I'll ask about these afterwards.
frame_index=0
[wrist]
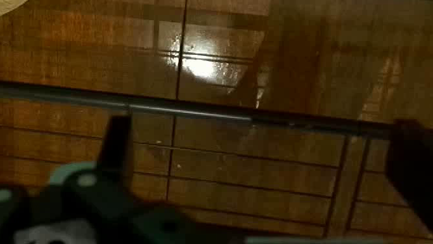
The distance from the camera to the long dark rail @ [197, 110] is thirty-nine centimetres.
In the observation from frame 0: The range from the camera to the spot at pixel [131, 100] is thirty-nine centimetres.
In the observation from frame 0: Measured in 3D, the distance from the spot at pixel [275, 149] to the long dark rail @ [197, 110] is twenty-one centimetres.
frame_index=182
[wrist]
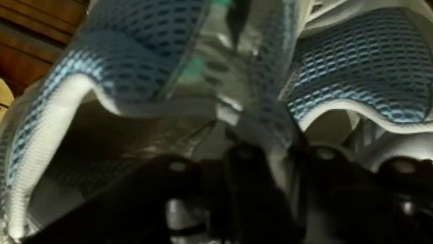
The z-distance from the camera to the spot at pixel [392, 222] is ten centimetres.
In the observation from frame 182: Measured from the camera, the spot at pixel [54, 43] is fifty-six centimetres away.
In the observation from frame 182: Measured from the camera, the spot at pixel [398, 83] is twenty-two centimetres away.
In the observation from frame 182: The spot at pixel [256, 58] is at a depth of fifteen centimetres.
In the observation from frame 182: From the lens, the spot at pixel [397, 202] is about eleven centimetres away.
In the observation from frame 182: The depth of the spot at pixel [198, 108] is thirteen centimetres.
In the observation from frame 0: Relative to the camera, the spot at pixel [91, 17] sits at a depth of fifty-two centimetres.
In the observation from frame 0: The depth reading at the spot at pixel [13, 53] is fifty-five centimetres.
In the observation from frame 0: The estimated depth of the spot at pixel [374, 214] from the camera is sixty-two centimetres.
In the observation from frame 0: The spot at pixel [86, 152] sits fifty-nine centimetres from the camera.
